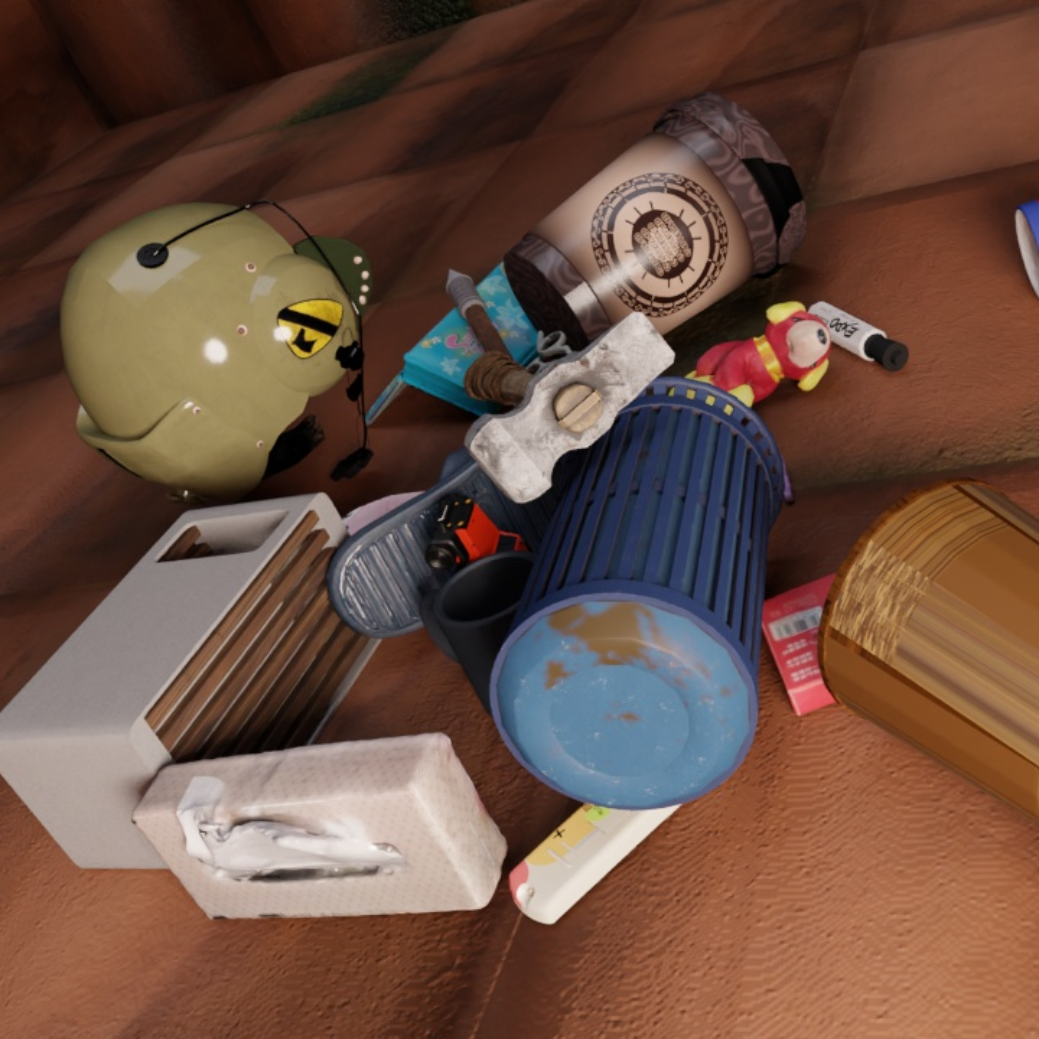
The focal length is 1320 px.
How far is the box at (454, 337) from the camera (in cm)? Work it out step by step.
Edges: (369, 422), (510, 285)
Actual size ≈ 18.4 cm
Size in pixels = √((510 - 369)² + (422 - 285)²) = 197 px
Depth = focal length × actual size / size in pixels = 1320 × 18.4 / 197 = 123.3 cm
